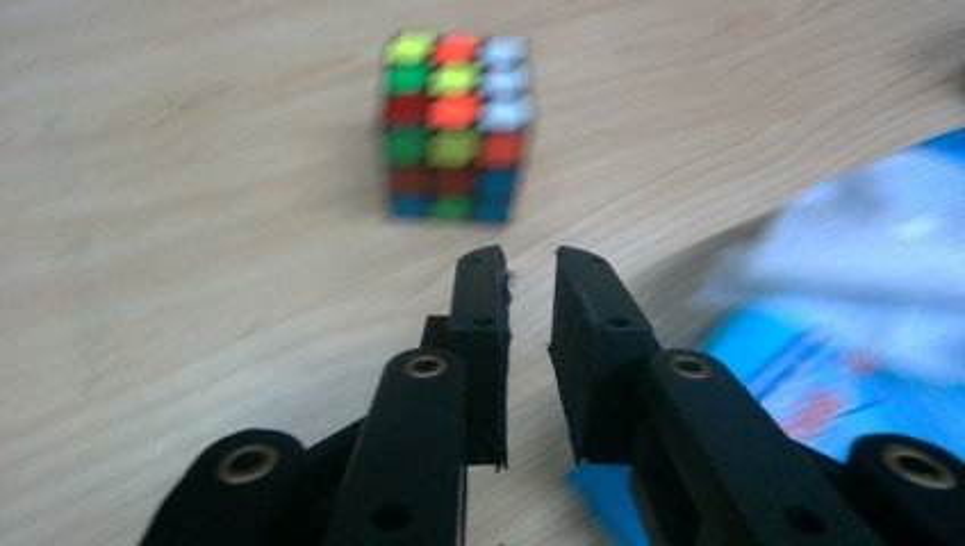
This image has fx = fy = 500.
The longest visible dimension of the multicoloured plastic puzzle cube at (456, 117) is 0.077 meters.
In reality, the multicoloured plastic puzzle cube at (456, 117) is 0.051 meters wide.
